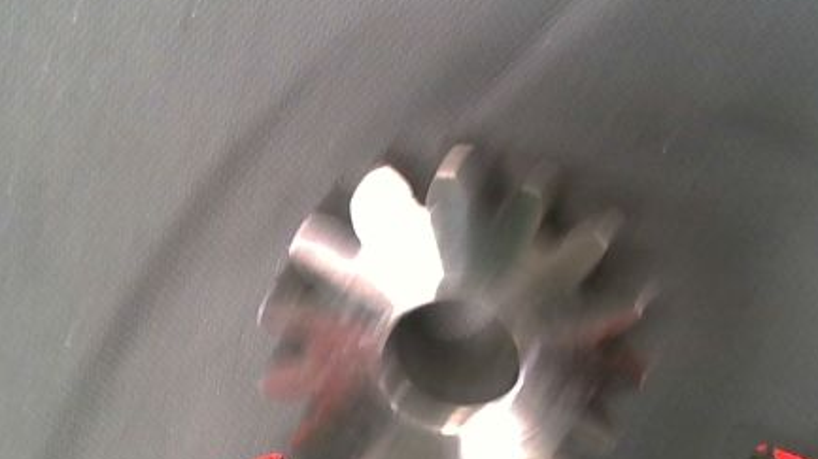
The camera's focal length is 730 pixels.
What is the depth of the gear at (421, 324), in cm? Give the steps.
Real size ≈ 4.7 cm
Endpoints: (290, 265), (601, 406)
Apparent size = √((601 - 290)² + (406 - 265)²) = 341 px
Distance from the camera = focal length · real size / apparent size = 730 · 4.7 / 341 = 10.1 cm
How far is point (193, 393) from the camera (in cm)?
10.8
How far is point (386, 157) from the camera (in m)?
0.095
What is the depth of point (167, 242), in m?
0.100
